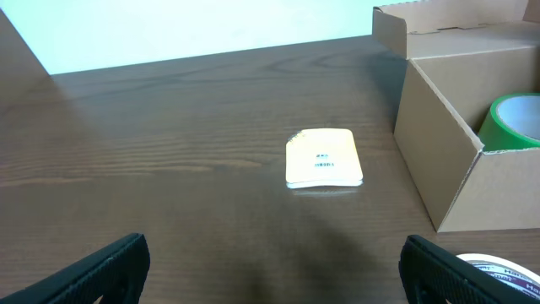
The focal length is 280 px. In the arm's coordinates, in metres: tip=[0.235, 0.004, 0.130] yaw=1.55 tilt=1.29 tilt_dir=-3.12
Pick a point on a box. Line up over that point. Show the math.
Box: at (467, 41)
Going straight down, the gripper lands: below the picture
Error right in the picture ≈ 0.213 m
Error up in the picture ≈ 0.259 m
Picture right, in the arm's axes = (cos(yaw), sin(yaw)) = (cos(1.55), sin(1.55)) = (0.021, 1.000)
Picture up, in the arm's axes = (-sin(yaw), cos(yaw)) = (-1.000, 0.021)
Move = error right × picture right + error up × picture up = 0.213 × (0.021, 1.000) + 0.259 × (-1.000, 0.021) = (-0.255, 0.218) m
Target = tip + move = (0.235, 0.004) + (-0.255, 0.218) = (-0.020, 0.222) m
Length of the move = √((-0.255)² + 0.218²) = 0.335 m
Already lined up (within 0.02 m)? 0.335 ≥ 0.02, so no
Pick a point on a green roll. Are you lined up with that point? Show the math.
Green roll: at (509, 132)
Going straight down, the gripper lands: below the picture
Error right in the picture ≈ 0.206 m
Error up in the picture ≈ 0.148 m
Picture right, in the arm's axes = (cos(yaw), sin(yaw)) = (cos(1.55), sin(1.55)) = (0.021, 1.000)
Picture up, in the arm's axes = (-sin(yaw), cos(yaw)) = (-1.000, 0.021)
Move = error right × picture right + error up × picture up = 0.206 × (0.021, 1.000) + 0.148 × (-1.000, 0.021) = (-0.144, 0.209) m
Target = tip + move = (0.235, 0.004) + (-0.144, 0.209) = (0.091, 0.213) m
Length of the move = √((-0.144)² + 0.209²) = 0.254 m
Lined up (within 0.02 m)? 0.254 ≥ 0.02, so no
